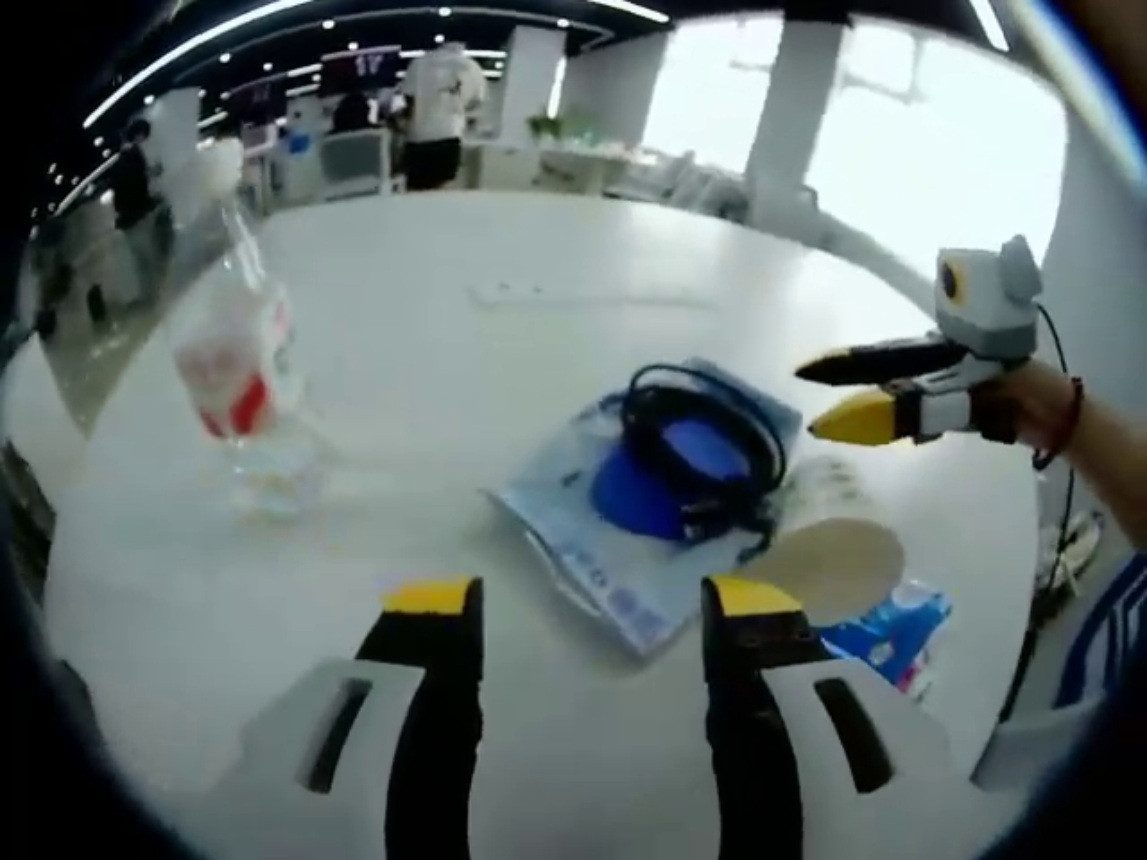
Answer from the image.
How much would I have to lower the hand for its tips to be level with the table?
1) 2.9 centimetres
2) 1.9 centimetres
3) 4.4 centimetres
3
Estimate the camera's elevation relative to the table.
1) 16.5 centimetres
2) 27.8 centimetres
1
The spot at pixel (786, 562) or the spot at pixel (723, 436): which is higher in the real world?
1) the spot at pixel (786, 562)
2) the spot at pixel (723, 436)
1
